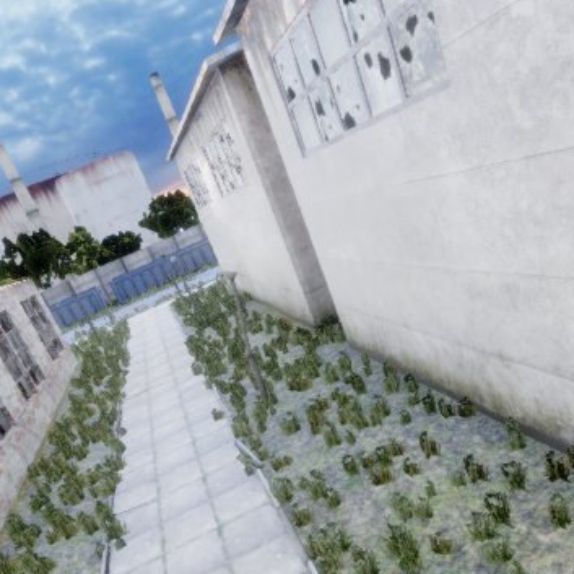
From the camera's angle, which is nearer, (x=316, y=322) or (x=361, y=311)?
(x=361, y=311)

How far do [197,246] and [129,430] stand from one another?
3573 cm

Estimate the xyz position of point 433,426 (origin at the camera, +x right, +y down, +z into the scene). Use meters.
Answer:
(2.51, 2.45, 8.83)

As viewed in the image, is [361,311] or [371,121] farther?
[361,311]

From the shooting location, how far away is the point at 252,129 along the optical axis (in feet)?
51.3

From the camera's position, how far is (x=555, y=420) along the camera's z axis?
6939mm

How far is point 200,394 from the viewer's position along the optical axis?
49.4 ft

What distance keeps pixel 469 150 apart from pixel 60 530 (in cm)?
954

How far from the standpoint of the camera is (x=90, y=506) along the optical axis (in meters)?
10.5

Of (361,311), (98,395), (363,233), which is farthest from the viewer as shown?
(98,395)

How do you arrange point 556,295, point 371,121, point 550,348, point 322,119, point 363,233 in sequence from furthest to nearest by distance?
point 322,119, point 363,233, point 371,121, point 550,348, point 556,295

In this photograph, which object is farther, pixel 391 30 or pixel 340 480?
pixel 340 480

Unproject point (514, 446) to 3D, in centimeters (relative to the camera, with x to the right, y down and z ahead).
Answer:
(329, 234, 742)

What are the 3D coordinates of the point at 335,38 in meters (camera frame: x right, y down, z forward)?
(1.06, -5.53, 13.22)

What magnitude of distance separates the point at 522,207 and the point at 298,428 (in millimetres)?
6186

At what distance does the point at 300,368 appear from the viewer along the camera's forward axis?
13.4 metres

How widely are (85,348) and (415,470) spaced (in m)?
26.7

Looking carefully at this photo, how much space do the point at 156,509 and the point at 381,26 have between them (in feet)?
28.5

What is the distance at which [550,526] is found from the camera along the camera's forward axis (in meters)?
5.85

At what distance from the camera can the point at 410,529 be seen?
6.56 m

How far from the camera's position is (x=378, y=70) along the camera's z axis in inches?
534

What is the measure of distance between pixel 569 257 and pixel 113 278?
49.7 metres

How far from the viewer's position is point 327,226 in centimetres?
1217
